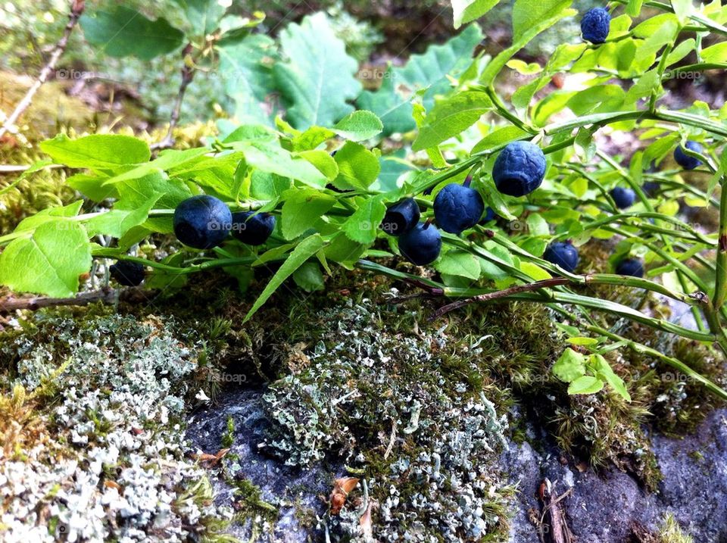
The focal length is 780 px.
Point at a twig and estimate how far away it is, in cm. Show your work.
Pixel: (501, 294)
Endpoints: (432, 316), (586, 280)
Apparent size = √((586 - 432)² + (316 - 280)²) = 158 px
Real size ≈ 2.7 cm
Distance = focal length · real size / apparent size = 780 · 2.7 / 158 = 13.3 cm
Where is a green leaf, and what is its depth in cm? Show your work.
Pixel: (419, 80)
Endpoints: (378, 115), (481, 30)
Apparent size = √((481 - 378)² + (115 - 30)²) = 134 px
Real size ≈ 3.3 cm
Distance = focal length · real size / apparent size = 780 · 3.3 / 134 = 19.2 cm
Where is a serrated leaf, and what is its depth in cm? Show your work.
Pixel: (315, 73)
Endpoints: (307, 16), (322, 125)
Apparent size = √((322 - 307)² + (125 - 16)²) = 110 px
Real size ≈ 2.6 cm
Distance = focal length · real size / apparent size = 780 · 2.6 / 110 = 18.4 cm
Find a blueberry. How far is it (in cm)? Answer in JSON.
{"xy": [202, 222], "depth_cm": 11.0}
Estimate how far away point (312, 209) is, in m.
0.117
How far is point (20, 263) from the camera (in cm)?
10.5
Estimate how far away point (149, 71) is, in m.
0.255
